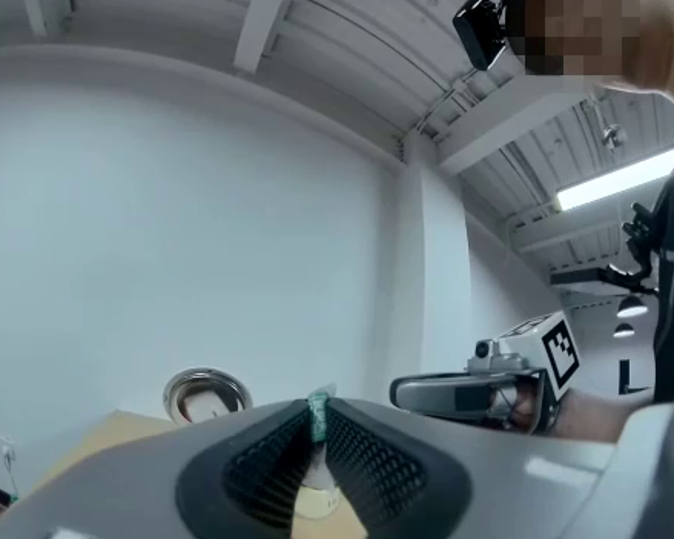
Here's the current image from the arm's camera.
Input: Could you check if point 244,244 is closer to the camera than 63 centimetres? Reply YES or NO.
Output: NO
Input: Checking: how far is point 433,97 from my camera right now? No need to be exact.
Output: About 143 centimetres.
Input: Looking at this photo, is point 281,241 or point 223,364 farther from where the picture was taken?
Output: Point 281,241, it's more distant.
Input: Need the closer of point 413,347 and point 198,180 to the camera.
Output: Should be point 198,180.
Input: In this picture, how far from the camera is point 274,307? No need to be exact.
Output: 105 centimetres from the camera.
